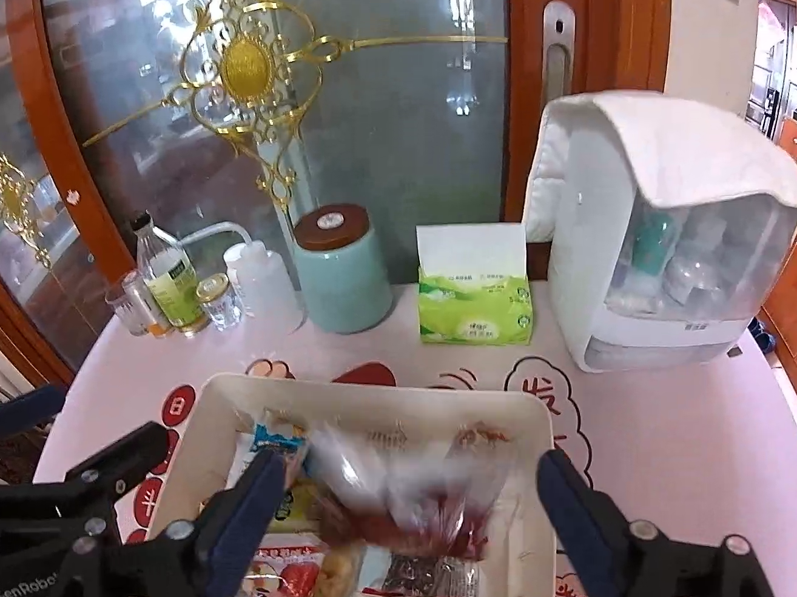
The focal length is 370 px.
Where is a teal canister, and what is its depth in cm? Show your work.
Position in the image: (346, 289)
Edges: (299, 280), (382, 258)
Apparent span = √((382 - 299)² + (280 - 258)²) = 86 px
Physical span ≈ 9.8 cm
Depth = focal length · physical span / apparent span = 370 · 9.8 / 86 = 42.2 cm
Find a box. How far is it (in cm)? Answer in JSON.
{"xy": [201, 461], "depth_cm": 29.7}
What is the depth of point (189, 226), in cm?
45.7
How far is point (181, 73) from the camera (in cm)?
28.0
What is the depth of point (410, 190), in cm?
44.1
